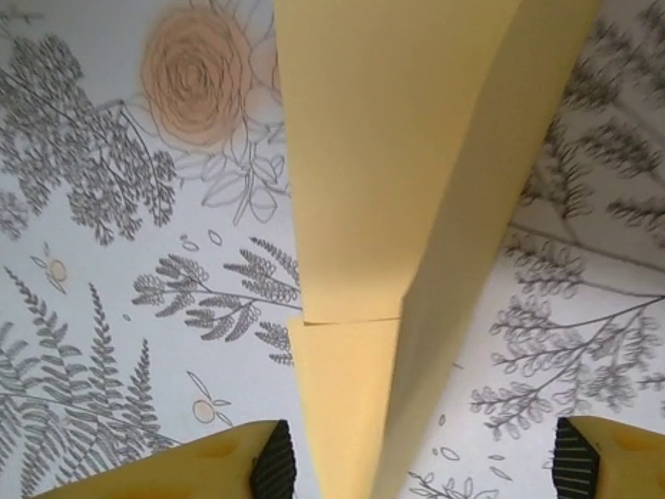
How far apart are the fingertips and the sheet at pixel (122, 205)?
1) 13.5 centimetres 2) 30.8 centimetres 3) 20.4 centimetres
1
